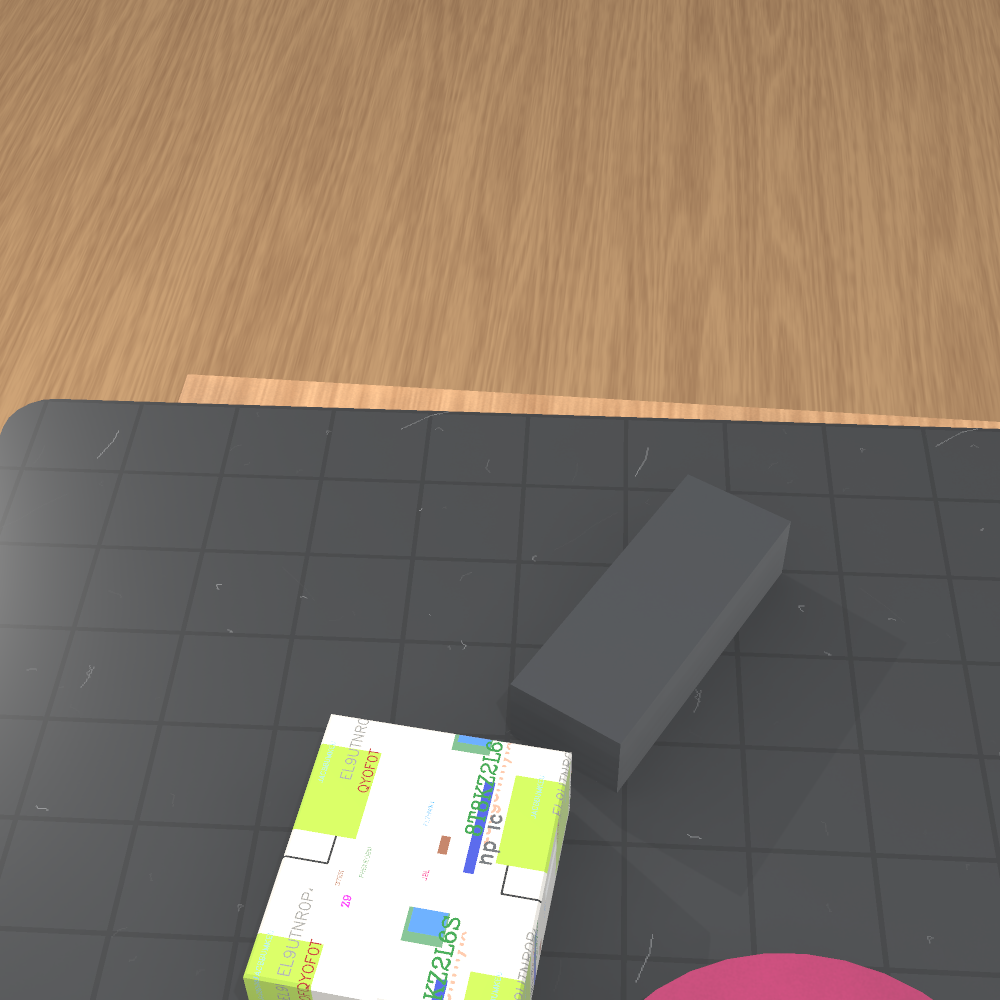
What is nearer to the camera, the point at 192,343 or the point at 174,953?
the point at 174,953

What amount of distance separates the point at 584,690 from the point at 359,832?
80 millimetres

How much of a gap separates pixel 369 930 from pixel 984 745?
0.642ft

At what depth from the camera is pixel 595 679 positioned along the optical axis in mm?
473

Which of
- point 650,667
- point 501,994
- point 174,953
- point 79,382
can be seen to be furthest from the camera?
point 79,382

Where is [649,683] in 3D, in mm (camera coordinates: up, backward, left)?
(-53, -472, -43)

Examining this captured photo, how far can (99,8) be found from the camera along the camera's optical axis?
218.0cm

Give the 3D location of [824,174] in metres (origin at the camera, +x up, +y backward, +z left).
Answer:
(0.382, -1.902, -0.381)

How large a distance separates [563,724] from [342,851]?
0.253 feet

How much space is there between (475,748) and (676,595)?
0.085m

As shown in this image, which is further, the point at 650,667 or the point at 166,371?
the point at 166,371

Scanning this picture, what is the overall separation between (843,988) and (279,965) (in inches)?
5.45

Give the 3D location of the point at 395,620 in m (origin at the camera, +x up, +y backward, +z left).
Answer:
(-0.039, -0.521, 0.034)

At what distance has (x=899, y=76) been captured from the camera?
6.711 feet

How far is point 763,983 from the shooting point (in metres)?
0.382

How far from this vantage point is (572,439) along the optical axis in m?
0.577

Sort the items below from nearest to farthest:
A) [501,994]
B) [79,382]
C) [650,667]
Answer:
[501,994] < [650,667] < [79,382]

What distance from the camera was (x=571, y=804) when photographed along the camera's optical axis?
0.473m

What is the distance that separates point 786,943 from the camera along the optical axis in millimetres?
441

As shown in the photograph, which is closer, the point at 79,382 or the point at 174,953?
the point at 174,953

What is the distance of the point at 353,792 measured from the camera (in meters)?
0.442

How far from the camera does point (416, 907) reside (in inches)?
16.43

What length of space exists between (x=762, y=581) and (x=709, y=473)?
6.1cm
